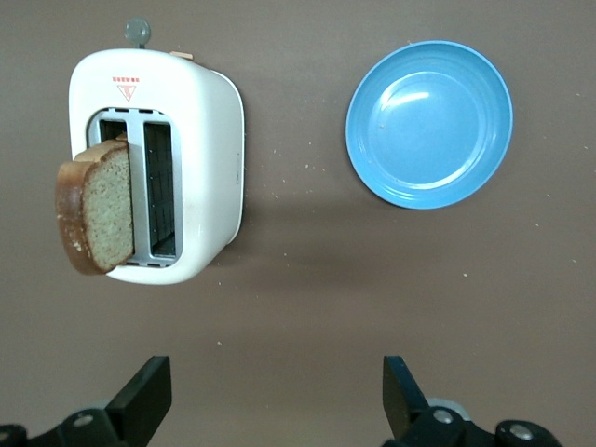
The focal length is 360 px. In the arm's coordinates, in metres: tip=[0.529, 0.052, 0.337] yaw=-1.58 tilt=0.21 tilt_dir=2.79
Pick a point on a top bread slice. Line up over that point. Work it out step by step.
Top bread slice: at (94, 209)
Spot straight below the gripper: (311, 200)
Gap right in the picture ≈ -0.162 m
Gap up in the picture ≈ 0.043 m, ignoring height (the point only appears below the landing spot because of the viewpoint)
Picture right, in the arm's axes = (cos(yaw), sin(yaw)) = (cos(-1.58), sin(-1.58)) = (-0.009, -1.000)
Picture up, in the arm's axes = (-sin(yaw), cos(yaw)) = (1.000, -0.009)
Move = gap right * picture right + gap up * picture up = -0.162 * (-0.009, -1.000) + 0.043 * (1.000, -0.009) = (0.044, 0.162) m
Target = tip + move = (0.529, 0.052) + (0.044, 0.162) = (0.573, 0.214) m
Length of the move = sqrt(0.044^2 + 0.162^2) = 0.168 m
Lined up to begin with (within 0.02 m)? 0.168 >= 0.02, so no
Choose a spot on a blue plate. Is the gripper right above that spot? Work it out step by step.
Blue plate: at (429, 126)
Spot straight below the gripper: (311, 200)
Gap right in the picture ≈ 0.150 m
Gap up in the picture ≈ 0.096 m
Picture right, in the arm's axes = (cos(yaw), sin(yaw)) = (cos(-1.58), sin(-1.58)) = (-0.009, -1.000)
Picture up, in the arm's axes = (-sin(yaw), cos(yaw)) = (1.000, -0.009)
Move = gap right * picture right + gap up * picture up = 0.150 * (-0.009, -1.000) + 0.096 * (1.000, -0.009) = (0.095, -0.151) m
Target = tip + move = (0.529, 0.052) + (0.095, -0.151) = (0.624, -0.099) m
Length of the move = sqrt(0.095^2 + (-0.151)^2) = 0.178 m
Lined up (within 0.02 m)? 0.178 >= 0.02, so no
